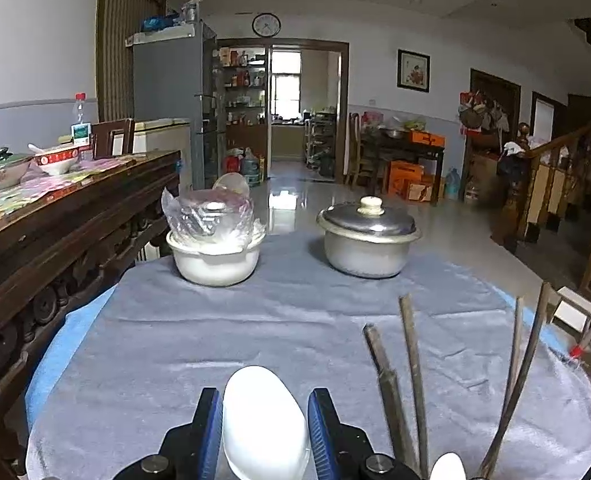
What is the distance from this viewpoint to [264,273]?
678 millimetres

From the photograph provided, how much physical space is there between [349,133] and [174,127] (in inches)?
118.57

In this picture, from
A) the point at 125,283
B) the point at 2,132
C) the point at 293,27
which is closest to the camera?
the point at 125,283

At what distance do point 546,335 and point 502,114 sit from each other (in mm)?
5328

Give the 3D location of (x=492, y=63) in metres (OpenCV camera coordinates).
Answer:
(2.991, -2.830, 4.228)

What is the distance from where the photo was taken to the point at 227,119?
14.690 feet

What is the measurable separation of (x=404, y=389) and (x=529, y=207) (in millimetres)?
3259

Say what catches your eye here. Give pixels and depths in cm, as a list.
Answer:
- lidded metal pot [367,243]: 65.1 cm
- white plastic spoon [265,419]: 10.4 cm

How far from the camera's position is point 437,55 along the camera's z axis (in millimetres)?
4265

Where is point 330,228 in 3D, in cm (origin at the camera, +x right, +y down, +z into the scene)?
(6.8, -2.4, 67.4)

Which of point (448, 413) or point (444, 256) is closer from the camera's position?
point (448, 413)

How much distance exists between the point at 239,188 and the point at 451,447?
2670 mm

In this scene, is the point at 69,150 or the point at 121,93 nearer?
the point at 69,150

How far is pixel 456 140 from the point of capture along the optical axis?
15.334 feet

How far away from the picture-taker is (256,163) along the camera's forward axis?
4556 mm

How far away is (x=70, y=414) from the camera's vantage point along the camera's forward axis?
0.30m

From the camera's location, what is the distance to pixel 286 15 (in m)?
4.09

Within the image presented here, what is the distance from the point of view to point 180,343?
1.494ft
